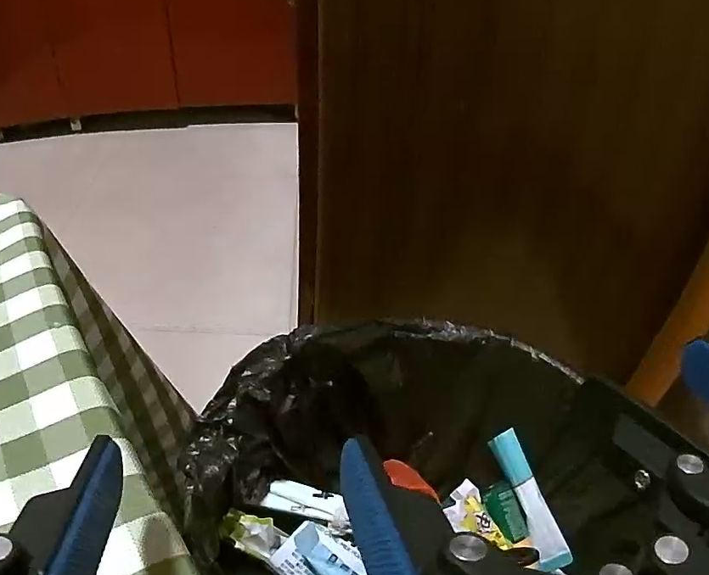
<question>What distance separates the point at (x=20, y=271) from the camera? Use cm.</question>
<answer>About 18.9 cm</answer>
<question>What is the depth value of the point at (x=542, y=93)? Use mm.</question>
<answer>About 476 mm</answer>
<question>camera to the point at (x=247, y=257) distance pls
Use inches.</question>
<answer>About 45.2 in</answer>
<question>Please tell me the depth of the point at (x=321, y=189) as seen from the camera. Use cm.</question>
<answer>About 54.2 cm</answer>
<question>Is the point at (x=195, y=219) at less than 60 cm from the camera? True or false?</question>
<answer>False</answer>
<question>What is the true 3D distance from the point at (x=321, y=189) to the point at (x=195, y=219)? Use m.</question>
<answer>About 0.782 m</answer>
